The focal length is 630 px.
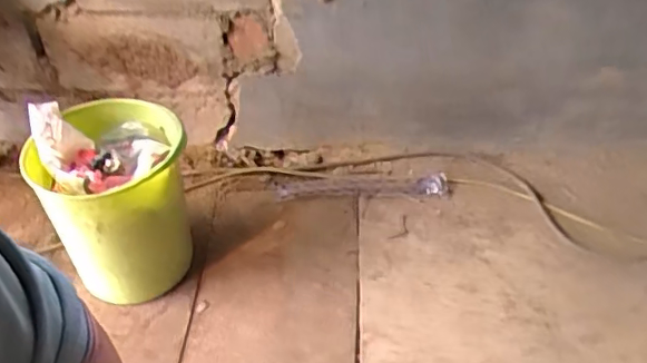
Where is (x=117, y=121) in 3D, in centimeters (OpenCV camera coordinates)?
(-32.2, -9.3, 98.1)

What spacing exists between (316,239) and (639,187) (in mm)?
688

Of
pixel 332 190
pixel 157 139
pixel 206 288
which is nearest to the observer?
pixel 157 139

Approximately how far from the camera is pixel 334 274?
1.11m

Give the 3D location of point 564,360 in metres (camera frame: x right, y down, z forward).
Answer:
(0.390, 0.290, 1.019)

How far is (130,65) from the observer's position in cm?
113.1

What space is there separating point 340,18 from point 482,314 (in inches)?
21.55

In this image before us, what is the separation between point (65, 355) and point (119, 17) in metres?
0.80

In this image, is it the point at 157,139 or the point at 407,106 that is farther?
the point at 407,106

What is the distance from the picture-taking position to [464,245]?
45.62 inches

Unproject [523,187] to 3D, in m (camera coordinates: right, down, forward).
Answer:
(0.388, 0.012, 1.217)

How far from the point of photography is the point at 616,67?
1.21 m

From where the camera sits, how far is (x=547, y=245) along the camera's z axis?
1.15 meters

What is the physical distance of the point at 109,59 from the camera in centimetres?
112.3

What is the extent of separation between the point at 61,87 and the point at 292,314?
0.60 m

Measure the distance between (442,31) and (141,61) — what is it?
0.53 meters

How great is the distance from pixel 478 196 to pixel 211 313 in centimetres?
54.9

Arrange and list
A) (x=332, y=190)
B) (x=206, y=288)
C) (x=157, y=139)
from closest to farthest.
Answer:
(x=157, y=139), (x=206, y=288), (x=332, y=190)

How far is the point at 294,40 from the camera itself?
108.5 centimetres

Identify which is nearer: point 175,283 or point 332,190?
point 175,283

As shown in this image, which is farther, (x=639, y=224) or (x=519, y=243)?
(x=639, y=224)

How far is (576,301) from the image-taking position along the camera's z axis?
1.08m

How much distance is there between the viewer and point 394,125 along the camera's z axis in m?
1.23
